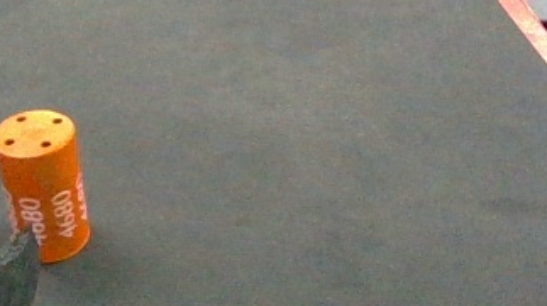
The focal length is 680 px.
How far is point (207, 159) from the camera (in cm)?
49.8
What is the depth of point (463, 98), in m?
0.587
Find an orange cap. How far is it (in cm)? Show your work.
Location: (41, 183)
Opposite edges: (29, 110), (55, 262)
Size in pixels = sqrt((55 - 29)^2 + (262 - 110)^2) = 154 px
True size: about 9.1 cm
Depth = focal length * true size / size in pixels = 680 * 9.1 / 154 = 40.2 cm
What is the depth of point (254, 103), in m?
0.570
